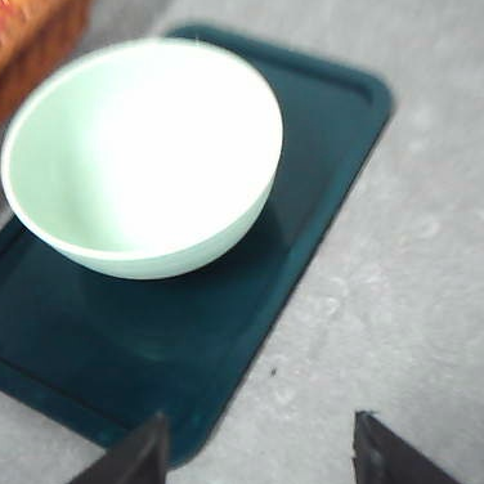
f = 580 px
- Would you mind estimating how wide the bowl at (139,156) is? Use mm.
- 134 mm
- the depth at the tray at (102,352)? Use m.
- 0.295 m
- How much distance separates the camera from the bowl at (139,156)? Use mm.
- 331 mm
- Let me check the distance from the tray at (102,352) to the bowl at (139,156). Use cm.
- 11.4 cm
